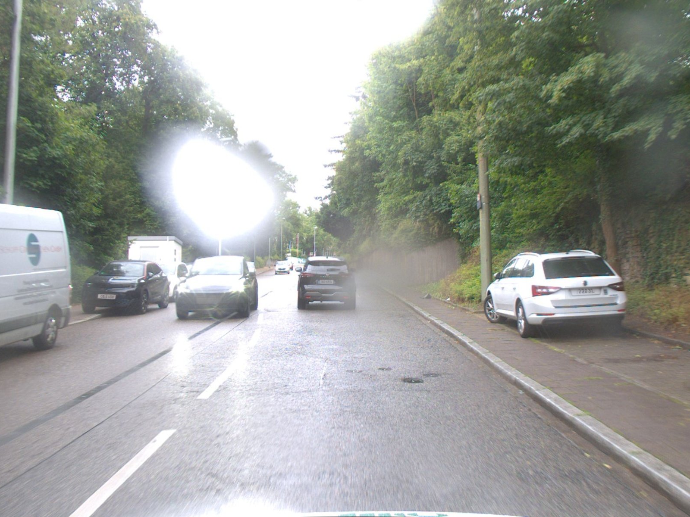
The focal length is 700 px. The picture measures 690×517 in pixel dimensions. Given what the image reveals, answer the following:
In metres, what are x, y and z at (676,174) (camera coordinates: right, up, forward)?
(6.78, 1.64, 14.13)

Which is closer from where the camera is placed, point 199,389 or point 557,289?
point 199,389

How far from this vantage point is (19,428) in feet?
21.2

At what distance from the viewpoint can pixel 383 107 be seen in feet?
135

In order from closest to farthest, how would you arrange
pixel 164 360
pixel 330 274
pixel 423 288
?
pixel 164 360, pixel 330 274, pixel 423 288

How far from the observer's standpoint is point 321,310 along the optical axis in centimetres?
2097

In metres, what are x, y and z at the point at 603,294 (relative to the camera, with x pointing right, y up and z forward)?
(4.43, -0.59, 11.84)

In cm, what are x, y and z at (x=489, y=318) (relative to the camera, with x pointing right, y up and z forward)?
(342, -134, 1639)

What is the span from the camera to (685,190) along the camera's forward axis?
14722mm

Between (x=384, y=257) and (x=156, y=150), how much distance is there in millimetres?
19734

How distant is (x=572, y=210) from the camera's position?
1833 centimetres

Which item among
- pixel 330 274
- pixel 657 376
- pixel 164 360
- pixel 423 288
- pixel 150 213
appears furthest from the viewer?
pixel 150 213

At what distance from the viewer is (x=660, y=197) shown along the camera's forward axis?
51.3 feet

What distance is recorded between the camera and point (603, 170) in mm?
15754

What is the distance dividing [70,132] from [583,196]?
15.3m

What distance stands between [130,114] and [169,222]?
10.9 m

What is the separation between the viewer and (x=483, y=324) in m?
15.3

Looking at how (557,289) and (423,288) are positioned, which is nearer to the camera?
(557,289)

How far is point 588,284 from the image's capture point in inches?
467

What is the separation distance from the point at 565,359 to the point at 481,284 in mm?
11160

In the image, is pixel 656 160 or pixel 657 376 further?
pixel 656 160

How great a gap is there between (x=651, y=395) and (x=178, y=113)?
51714 millimetres

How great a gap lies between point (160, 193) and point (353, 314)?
3726 cm
